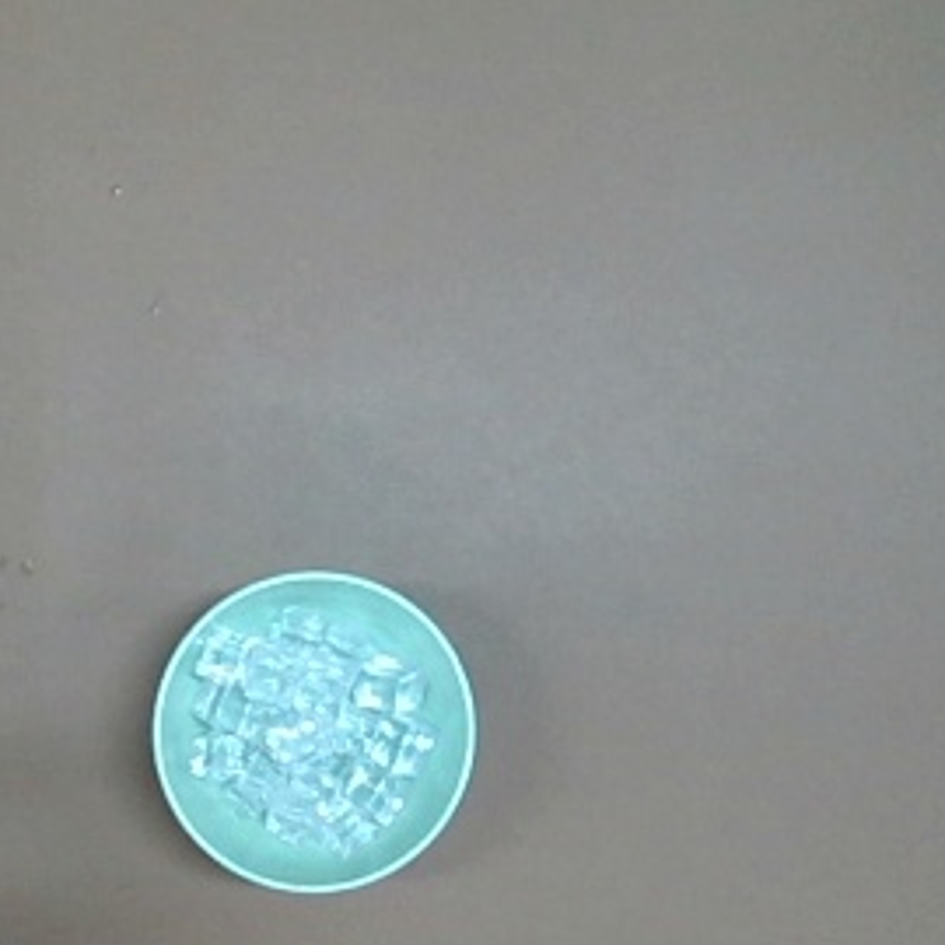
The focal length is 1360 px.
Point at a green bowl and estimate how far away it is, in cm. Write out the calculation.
Pixel: (369, 610)
Edge pixels: (202, 846), (427, 620)
Size in the image = sqrt((427 - 202)^2 + (846 - 620)^2) = 319 px
Real size ≈ 13.5 cm
Distance from the camera = focal length * real size / size in the image = 1360 * 13.5 / 319 = 57.6 cm
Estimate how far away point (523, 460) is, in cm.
61.7
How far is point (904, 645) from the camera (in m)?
0.628
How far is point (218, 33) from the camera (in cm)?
60.3
